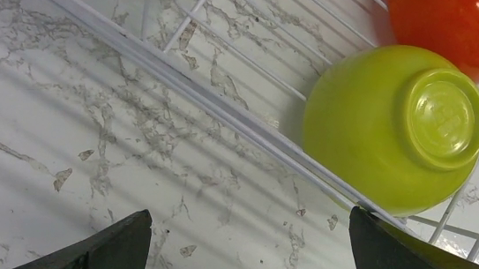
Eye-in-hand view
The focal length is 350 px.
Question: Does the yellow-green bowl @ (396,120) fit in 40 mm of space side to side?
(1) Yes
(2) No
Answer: (2)

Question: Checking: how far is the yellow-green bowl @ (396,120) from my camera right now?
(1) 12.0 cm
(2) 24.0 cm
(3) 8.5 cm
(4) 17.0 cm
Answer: (4)

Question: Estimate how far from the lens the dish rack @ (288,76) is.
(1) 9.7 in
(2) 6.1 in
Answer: (1)

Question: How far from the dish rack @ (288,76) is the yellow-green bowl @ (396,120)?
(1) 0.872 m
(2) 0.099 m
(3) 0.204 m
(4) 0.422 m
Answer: (2)

